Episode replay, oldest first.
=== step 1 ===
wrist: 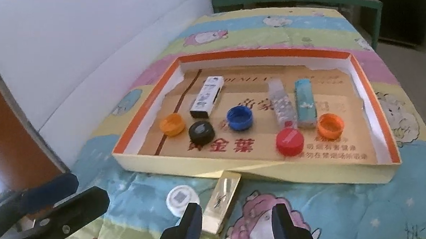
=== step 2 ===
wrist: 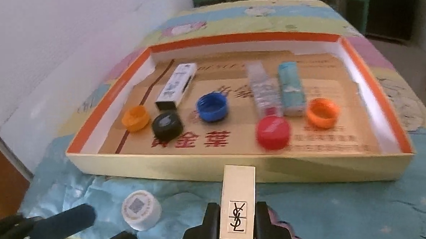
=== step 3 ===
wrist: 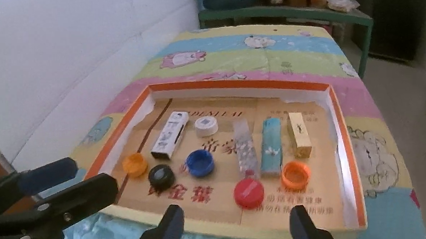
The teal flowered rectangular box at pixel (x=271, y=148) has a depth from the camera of 24.7 cm.
